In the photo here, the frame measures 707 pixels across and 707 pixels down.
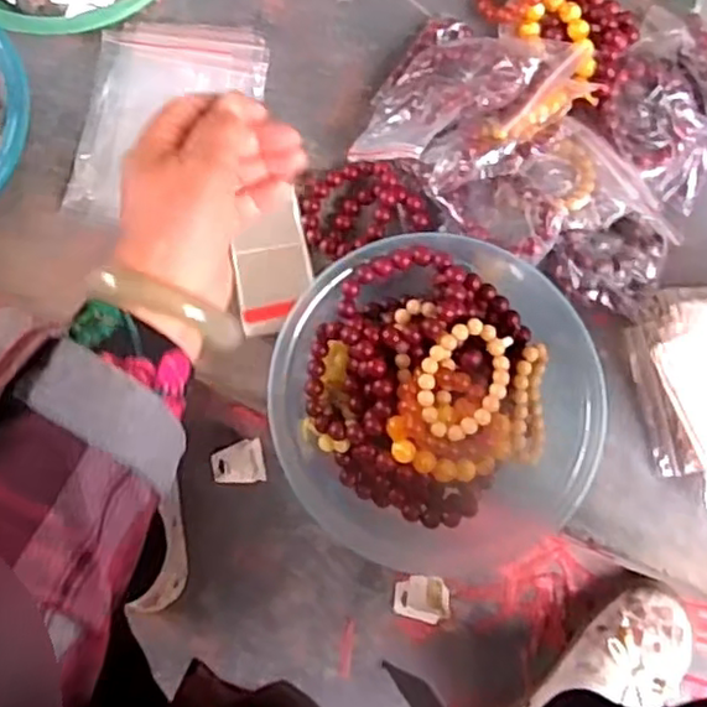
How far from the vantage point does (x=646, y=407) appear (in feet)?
2.038

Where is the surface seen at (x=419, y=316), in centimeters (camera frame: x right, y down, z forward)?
(4.8, -3.0, 55.7)

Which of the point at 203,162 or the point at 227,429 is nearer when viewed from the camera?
the point at 203,162

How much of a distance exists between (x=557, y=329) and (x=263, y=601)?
0.414m

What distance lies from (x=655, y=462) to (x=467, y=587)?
0.823 ft

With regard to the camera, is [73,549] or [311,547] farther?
[311,547]

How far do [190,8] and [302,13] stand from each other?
104mm

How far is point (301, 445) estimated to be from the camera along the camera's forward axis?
566 millimetres

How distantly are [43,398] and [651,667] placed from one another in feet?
2.100

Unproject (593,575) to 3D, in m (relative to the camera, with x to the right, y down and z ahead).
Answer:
(0.235, 0.212, 0.791)

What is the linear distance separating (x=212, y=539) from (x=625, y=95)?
1.872 ft

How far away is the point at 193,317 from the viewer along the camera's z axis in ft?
1.092

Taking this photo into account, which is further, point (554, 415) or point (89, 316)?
point (554, 415)

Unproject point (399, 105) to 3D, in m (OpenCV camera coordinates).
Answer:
(0.038, -0.210, 0.614)

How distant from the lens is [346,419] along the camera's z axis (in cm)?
58.2

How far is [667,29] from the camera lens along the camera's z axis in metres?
0.636

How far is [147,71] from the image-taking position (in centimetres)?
63.3

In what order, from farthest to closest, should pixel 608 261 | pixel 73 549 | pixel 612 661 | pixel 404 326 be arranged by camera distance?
pixel 612 661 → pixel 608 261 → pixel 404 326 → pixel 73 549

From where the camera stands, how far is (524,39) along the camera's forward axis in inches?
24.72

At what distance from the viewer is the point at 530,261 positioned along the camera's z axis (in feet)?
1.912

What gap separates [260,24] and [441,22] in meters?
0.165

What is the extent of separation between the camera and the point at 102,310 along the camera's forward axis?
31.6cm

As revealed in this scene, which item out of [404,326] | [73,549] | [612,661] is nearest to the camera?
[73,549]
